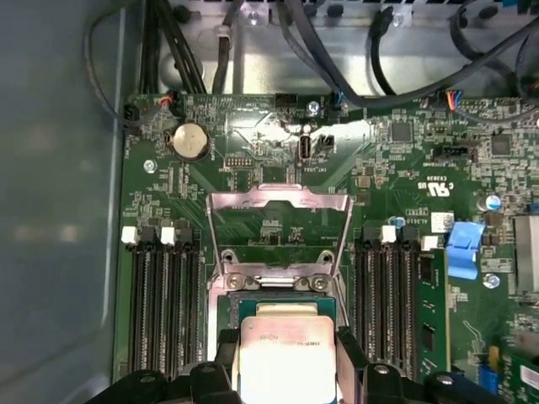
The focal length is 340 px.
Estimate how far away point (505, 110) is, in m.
0.196
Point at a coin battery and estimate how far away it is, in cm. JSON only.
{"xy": [191, 141], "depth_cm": 18.8}
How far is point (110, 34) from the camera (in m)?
0.181
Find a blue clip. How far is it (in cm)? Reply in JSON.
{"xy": [464, 248], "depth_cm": 18.4}
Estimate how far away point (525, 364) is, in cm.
15.3
